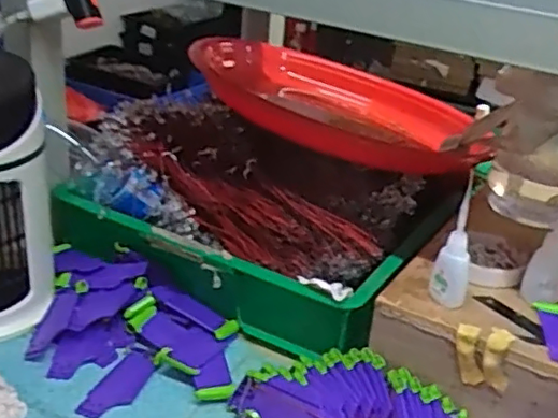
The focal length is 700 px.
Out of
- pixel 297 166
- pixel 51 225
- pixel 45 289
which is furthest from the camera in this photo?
pixel 297 166

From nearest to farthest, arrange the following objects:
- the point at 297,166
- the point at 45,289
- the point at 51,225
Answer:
1. the point at 45,289
2. the point at 51,225
3. the point at 297,166

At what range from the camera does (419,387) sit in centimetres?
59.3

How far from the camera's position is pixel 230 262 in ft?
2.16

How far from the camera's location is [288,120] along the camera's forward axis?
801 mm

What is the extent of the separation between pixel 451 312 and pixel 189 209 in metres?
0.30

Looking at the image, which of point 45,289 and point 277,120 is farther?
point 277,120

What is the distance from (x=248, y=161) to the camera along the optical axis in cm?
76.8

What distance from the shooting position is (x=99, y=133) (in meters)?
0.79

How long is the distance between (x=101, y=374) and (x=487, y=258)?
1.234 ft

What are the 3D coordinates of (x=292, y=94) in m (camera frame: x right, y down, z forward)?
(0.021, -0.168, 1.026)

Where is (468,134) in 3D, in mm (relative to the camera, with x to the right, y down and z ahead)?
(212, -83, 779)

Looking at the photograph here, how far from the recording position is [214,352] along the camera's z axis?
65.3cm

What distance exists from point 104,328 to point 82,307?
0.121 feet

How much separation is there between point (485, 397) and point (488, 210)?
269mm

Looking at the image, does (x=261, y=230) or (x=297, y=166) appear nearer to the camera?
(x=261, y=230)

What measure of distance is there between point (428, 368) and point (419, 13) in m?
0.30

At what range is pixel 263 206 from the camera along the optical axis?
0.72 meters

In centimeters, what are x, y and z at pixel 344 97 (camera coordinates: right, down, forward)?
(9.9, -16.8, 105.0)

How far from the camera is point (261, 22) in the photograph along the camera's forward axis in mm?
979

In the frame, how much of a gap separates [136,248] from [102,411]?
7.34 inches

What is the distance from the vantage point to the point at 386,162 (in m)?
0.80

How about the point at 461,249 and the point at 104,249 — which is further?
the point at 104,249
